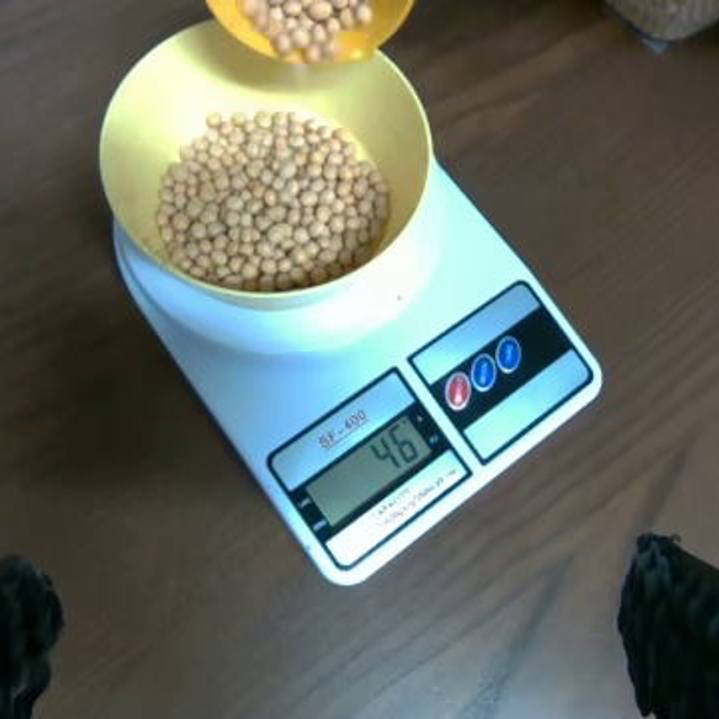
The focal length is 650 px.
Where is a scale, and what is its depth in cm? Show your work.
Location: (384, 396)
Edge pixels: (215, 420), (482, 220)
Apparent size = √((482 - 215)² + (420 - 220)²) = 334 px
Actual size ≈ 15.0 cm
Depth = focal length × actual size / apparent size = 650 × 15.0 / 334 = 29.2 cm
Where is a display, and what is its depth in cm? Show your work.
Location: (394, 452)
Edge pixels: (318, 508), (418, 433)
Apparent size = √((418 - 318)² + (508 - 433)²) = 125 px
Actual size ≈ 5.2 cm
Depth = focal length × actual size / apparent size = 650 × 5.2 / 125 = 27.0 cm
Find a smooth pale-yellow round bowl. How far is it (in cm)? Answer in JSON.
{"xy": [202, 76], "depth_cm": 26.0}
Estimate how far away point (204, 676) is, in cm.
25.1
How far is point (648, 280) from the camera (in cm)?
32.2
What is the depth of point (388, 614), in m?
0.26
